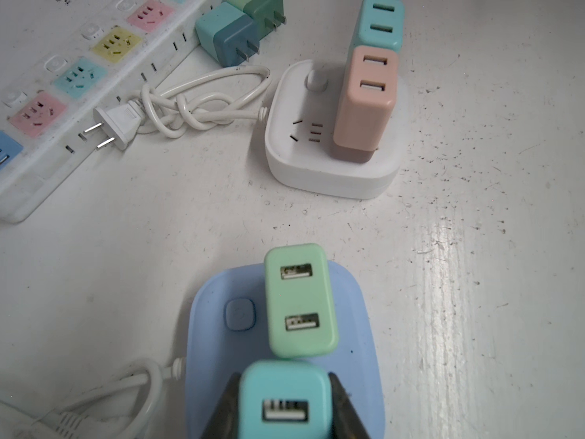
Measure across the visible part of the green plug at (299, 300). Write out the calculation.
True size ≈ 2.5 cm
Opposite edges: (266, 305), (332, 297)
Apparent size = sqrt((332 - 266)^2 + (305 - 297)^2) = 66 px
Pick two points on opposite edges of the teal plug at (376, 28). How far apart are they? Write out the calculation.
True size ≈ 2.8 cm
Opposite edges: (355, 28), (403, 28)
Apparent size = 403 - 355 = 48 px
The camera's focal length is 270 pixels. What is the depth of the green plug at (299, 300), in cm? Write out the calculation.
Depth = focal length * true size / apparent size = 270 * 2.5 / 66 = 10.2 cm
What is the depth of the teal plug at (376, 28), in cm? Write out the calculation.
Depth = focal length * true size / apparent size = 270 * 2.8 / 48 = 15.8 cm
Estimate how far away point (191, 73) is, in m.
0.255
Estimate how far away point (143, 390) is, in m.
0.162
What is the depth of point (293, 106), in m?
0.195
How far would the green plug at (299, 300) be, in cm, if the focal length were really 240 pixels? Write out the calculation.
Depth = focal length * true size / apparent size = 240 * 2.5 / 66 = 9.1 cm
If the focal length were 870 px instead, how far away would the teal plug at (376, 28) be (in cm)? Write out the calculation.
Depth = focal length * true size / apparent size = 870 * 2.8 / 48 = 50.8 cm
